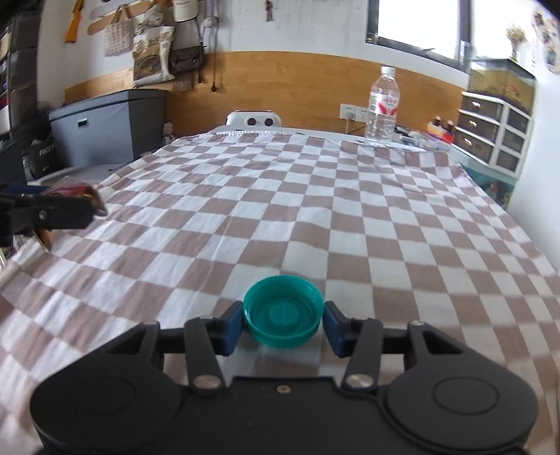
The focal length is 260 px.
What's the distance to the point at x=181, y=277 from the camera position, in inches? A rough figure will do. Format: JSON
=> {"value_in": 8}
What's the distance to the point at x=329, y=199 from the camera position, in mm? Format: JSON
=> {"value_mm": 341}
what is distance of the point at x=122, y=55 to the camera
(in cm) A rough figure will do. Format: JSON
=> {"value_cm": 112}
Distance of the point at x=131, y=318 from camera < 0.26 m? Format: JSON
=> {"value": true}
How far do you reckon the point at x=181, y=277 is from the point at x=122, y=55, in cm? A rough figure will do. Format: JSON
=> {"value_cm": 185}
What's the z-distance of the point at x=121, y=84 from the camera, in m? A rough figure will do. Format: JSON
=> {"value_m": 1.23}
